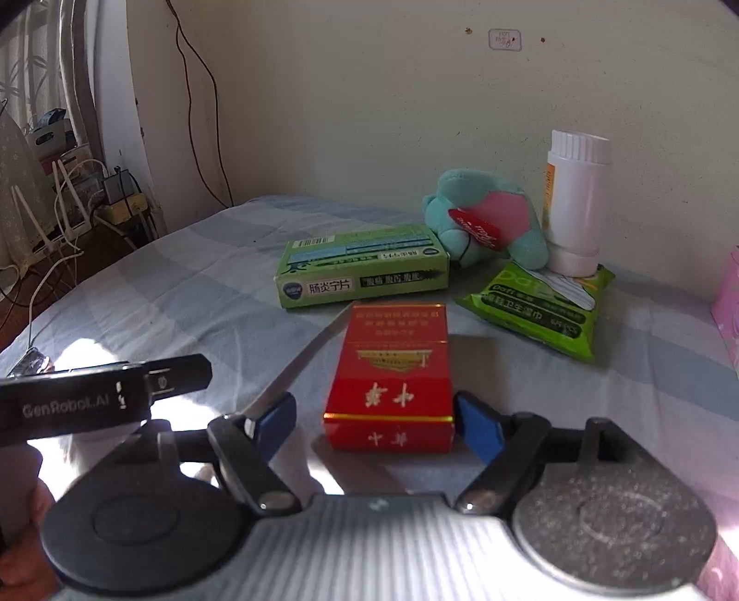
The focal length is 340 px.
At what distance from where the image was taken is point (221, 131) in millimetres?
534

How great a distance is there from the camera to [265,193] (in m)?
0.56

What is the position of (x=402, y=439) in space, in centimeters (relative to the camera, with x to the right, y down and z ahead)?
(1.1, 5.3, 14.7)

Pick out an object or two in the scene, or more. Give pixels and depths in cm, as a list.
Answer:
- knife-like blade (305,361): 21.2 cm
- green wipes pack (541,305): 20.7 cm
- red box (390,377): 16.2 cm
- white bottle (575,199): 18.9 cm
- teal plush toy (485,222): 22.2 cm
- green box (363,266): 23.8 cm

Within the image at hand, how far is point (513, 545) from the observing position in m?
0.04

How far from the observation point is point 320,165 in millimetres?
453

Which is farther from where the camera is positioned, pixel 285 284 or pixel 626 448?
pixel 285 284

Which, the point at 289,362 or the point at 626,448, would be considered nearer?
the point at 626,448

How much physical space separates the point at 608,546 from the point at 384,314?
0.17 meters

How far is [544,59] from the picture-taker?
0.22m

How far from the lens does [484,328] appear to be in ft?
0.75

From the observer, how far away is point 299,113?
1.372ft

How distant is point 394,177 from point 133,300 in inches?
13.06

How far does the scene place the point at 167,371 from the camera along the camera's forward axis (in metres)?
0.13

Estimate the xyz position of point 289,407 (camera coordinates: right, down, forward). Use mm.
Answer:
(-33, 33, 126)

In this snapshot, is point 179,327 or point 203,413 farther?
point 179,327

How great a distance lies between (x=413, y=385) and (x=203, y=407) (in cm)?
12.4

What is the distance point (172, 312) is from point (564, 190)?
0.33m
